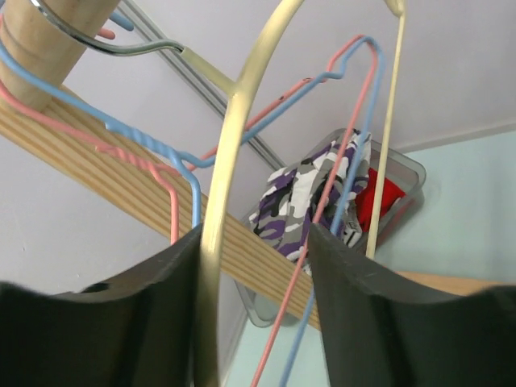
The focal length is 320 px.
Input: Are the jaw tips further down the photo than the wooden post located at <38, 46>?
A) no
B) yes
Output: B
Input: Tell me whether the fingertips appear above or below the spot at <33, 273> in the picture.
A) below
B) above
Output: B
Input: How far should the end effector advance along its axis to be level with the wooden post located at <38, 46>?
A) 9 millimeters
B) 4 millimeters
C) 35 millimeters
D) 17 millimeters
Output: C
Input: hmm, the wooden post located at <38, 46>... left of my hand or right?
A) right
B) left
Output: B
